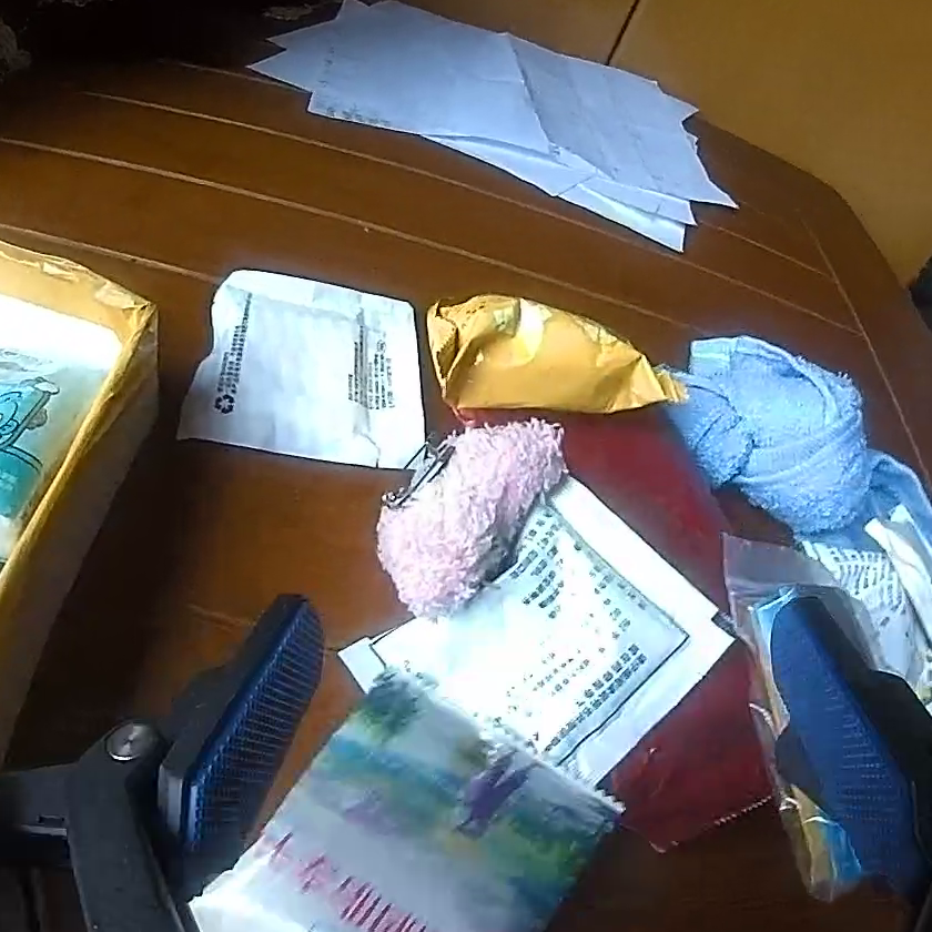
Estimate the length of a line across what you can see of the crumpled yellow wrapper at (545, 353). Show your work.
Real span ≈ 6.6 cm
Edge pixels: (430, 352), (646, 355)
Span in pixels = √((646 - 430)² + (355 - 352)²) = 216 px
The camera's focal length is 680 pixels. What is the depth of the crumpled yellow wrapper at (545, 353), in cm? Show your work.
Distance from the camera = focal length × real span / span in pixels = 680 × 6.6 / 216 = 20.8 cm
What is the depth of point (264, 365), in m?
0.21
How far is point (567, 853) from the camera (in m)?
0.14
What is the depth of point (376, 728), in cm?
15.0
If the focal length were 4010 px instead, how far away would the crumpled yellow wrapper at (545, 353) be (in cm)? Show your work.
Distance from the camera = focal length × real span / span in pixels = 4010 × 6.6 / 216 = 122.5 cm
